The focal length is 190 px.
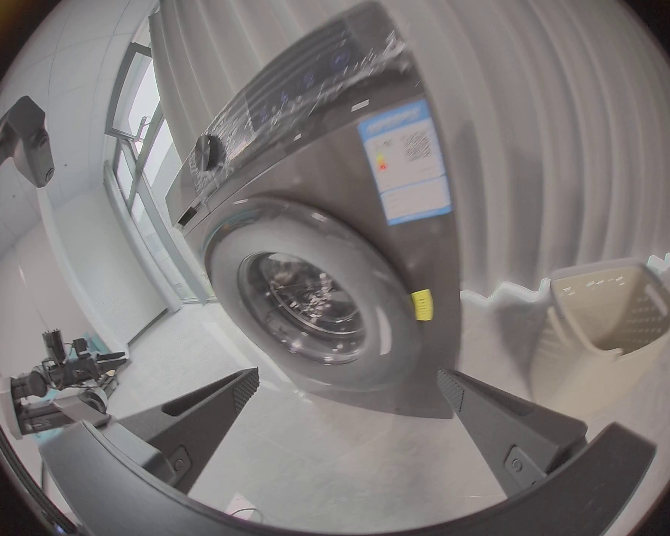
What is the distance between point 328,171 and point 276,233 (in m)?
0.133

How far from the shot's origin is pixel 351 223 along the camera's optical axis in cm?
23.0

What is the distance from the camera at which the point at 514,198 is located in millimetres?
521

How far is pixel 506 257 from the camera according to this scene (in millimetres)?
636

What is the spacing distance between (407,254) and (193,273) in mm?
2808

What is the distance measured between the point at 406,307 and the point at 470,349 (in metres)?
0.567

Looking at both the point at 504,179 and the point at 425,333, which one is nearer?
the point at 425,333

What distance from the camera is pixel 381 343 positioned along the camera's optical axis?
0.335 m

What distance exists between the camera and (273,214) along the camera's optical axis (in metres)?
0.272

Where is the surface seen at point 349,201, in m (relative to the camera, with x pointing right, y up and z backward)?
(0.016, 0.077, -0.216)

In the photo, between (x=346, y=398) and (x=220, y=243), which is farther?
(x=346, y=398)

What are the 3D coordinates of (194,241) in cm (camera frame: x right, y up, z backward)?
(-35.4, 6.9, -42.4)

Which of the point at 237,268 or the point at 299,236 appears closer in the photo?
the point at 299,236

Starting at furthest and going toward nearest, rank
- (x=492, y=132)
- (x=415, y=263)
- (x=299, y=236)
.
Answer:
(x=492, y=132), (x=299, y=236), (x=415, y=263)

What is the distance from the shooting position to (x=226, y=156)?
0.777ft

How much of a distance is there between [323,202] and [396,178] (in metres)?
0.091

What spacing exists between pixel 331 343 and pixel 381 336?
197 mm

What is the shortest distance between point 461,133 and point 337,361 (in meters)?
0.786

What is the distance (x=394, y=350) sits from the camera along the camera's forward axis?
13.04 inches

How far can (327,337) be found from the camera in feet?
1.658

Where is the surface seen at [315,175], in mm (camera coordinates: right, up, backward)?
(-24, 108, -213)

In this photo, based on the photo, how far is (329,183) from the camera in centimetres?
21.2

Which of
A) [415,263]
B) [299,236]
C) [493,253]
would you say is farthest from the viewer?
[493,253]
